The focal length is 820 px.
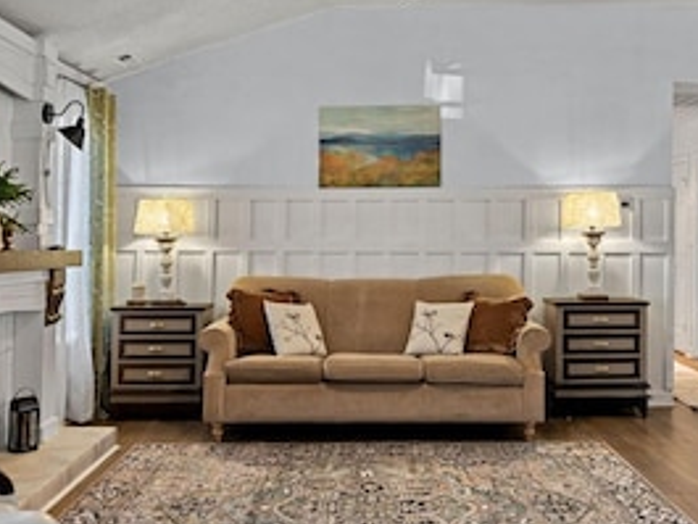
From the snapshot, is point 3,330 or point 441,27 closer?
point 3,330

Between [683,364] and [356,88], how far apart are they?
436cm

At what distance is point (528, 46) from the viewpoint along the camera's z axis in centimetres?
616

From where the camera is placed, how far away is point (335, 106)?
20.4 ft

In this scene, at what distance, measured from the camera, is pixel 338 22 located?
20.4 feet

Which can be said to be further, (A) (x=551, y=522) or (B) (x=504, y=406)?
(B) (x=504, y=406)

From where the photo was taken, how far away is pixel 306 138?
622 centimetres

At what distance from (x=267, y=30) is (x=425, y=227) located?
191 centimetres

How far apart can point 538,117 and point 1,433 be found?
4.20 metres

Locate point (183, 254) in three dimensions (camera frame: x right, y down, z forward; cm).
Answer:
(-122, -6, 623)

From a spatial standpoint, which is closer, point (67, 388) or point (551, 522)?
point (551, 522)

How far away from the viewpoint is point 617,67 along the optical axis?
611 cm

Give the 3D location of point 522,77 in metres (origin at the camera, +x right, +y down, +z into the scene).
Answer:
(1.34, -1.40, 6.16)

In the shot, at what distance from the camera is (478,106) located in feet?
20.2

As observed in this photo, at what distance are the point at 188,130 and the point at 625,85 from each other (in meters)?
3.33

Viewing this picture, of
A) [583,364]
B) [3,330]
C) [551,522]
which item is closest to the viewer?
[551,522]

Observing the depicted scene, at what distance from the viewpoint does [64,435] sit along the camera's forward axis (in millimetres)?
4848

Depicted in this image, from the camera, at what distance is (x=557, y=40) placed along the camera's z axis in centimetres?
614

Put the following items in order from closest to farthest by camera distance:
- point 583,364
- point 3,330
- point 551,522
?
1. point 551,522
2. point 3,330
3. point 583,364

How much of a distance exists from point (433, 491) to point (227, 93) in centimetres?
355

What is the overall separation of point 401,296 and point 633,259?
5.91 feet

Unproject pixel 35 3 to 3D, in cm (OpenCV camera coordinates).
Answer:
(-161, -134, 435)

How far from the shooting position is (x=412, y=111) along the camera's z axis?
6196mm
